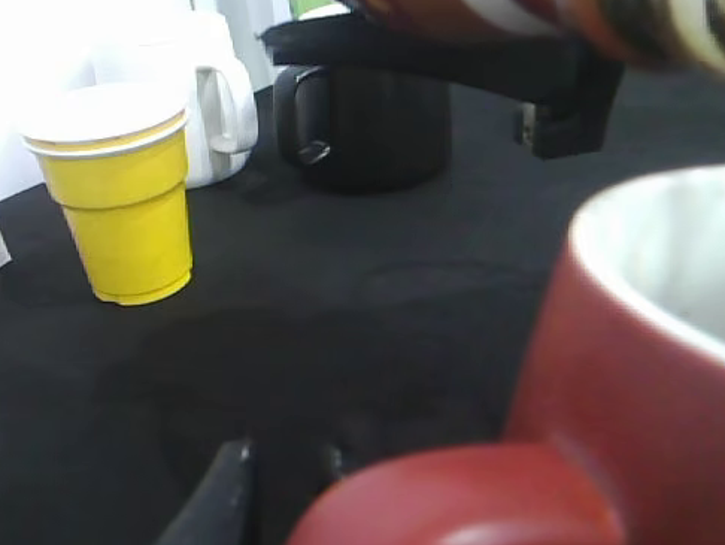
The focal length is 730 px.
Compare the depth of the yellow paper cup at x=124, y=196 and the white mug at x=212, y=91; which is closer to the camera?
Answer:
the yellow paper cup
